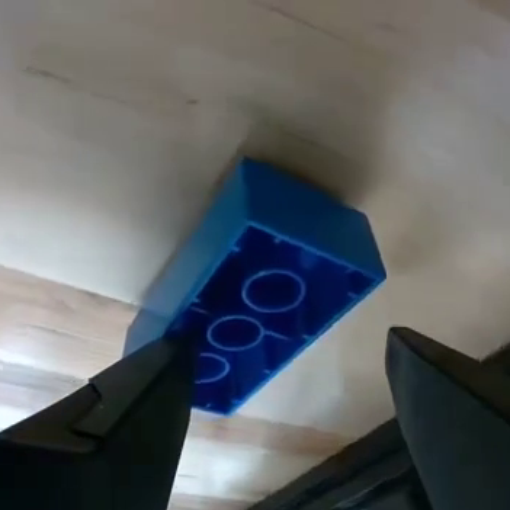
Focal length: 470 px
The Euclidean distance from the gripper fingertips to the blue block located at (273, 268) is 0.025 metres.
